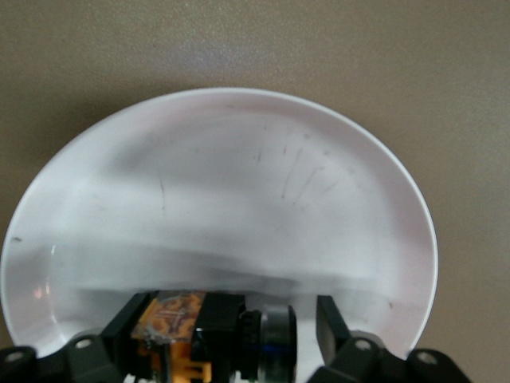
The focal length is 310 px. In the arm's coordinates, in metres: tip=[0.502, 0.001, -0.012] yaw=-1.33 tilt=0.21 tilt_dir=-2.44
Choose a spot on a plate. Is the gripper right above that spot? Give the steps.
Plate: pixel (253, 191)
Spot straight below the gripper: (236, 305)
Offset right in the picture ≈ 0.010 m
Offset up in the picture ≈ 0.065 m
Picture right, in the arm's axes = (cos(yaw), sin(yaw)) = (cos(-1.33), sin(-1.33)) = (0.238, -0.971)
Picture up, in the arm's axes = (-sin(yaw), cos(yaw)) = (0.971, 0.238)
Move = offset right × picture right + offset up × picture up = 0.010 × (0.238, -0.971) + 0.065 × (0.971, 0.238) = (0.065, 0.006) m
New position = tip + move = (0.502, 0.001) + (0.065, 0.006) = (0.567, 0.007) m
Length of the move = √(0.065² + 0.006²) = 0.065 m
Lined up (within 0.02 m)? 0.065 ≥ 0.02, so no
